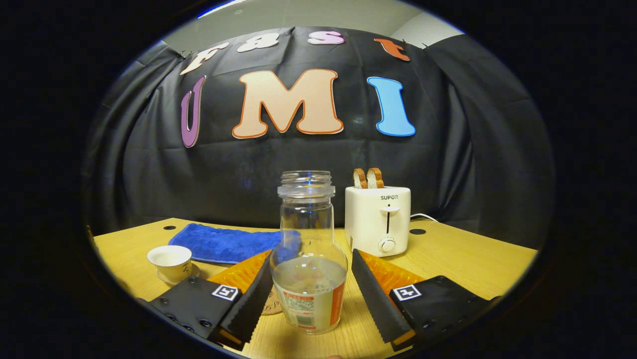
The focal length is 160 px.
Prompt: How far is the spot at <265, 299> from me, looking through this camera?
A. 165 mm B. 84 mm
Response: B.

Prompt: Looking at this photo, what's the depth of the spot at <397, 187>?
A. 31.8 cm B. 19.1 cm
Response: A.

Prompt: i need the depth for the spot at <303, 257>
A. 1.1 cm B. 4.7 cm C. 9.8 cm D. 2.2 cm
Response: C.

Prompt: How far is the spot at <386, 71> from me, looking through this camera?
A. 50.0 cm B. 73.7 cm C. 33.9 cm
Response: A.

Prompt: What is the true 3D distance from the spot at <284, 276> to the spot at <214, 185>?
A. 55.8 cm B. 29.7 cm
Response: A.

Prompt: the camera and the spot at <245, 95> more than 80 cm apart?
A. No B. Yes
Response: A.

